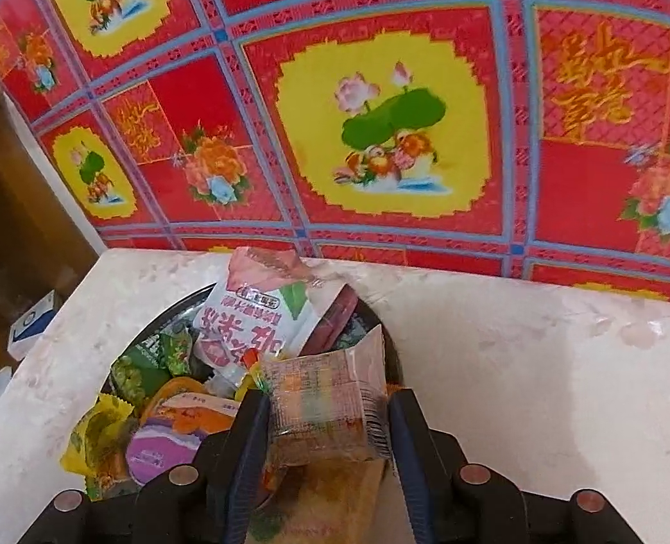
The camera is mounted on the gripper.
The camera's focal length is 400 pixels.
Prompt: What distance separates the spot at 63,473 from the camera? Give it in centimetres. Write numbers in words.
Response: Eighteen centimetres

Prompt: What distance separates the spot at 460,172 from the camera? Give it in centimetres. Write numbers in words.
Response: Twenty centimetres

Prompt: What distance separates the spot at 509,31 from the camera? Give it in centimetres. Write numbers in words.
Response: Thirteen centimetres

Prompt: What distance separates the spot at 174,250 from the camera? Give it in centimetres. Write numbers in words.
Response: Thirty-three centimetres

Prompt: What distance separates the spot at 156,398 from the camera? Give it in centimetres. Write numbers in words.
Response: Seventeen centimetres

